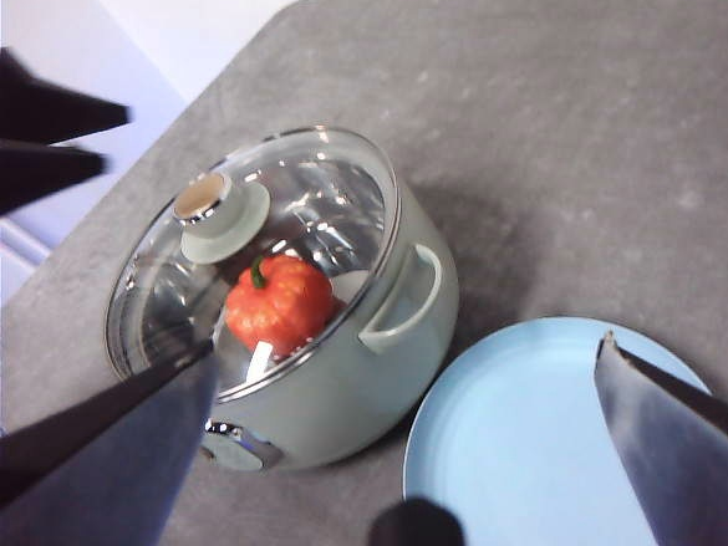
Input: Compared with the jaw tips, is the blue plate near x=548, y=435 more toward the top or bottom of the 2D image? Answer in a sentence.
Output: The blue plate near x=548, y=435 is nearer the bottom of the 2D image than the jaw tips.
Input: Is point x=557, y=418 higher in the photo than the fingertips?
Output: No.
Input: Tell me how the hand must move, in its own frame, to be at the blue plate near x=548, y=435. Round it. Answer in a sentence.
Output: Measured from the fingertips in the end effector's frame, the blue plate near x=548, y=435 lies 9 centimetres right, 18 centimetres down and 18 centimetres forward.
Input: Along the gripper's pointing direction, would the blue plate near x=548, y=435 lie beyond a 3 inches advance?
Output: Yes.
